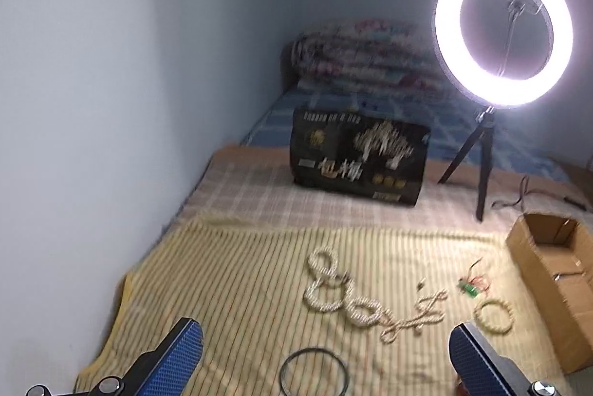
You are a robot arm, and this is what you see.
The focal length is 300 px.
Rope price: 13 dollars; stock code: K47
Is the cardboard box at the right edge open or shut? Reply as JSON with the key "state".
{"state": "open"}
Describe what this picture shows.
A robot gripper's view of a bed covered with a striped yellow cloth, with a coil of rope, some rings, a black printed package, a cardboard box and a lit ring light on a tripod.
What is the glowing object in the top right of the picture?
A ring light
What is the depth value of the tripod seen at (502, 32)? No need to be exact.
13 inches, roughly.
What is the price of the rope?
13 dollars
what length is the object seen at (356, 162)
No need to be exact.
Roughly 9 inches at its longest.
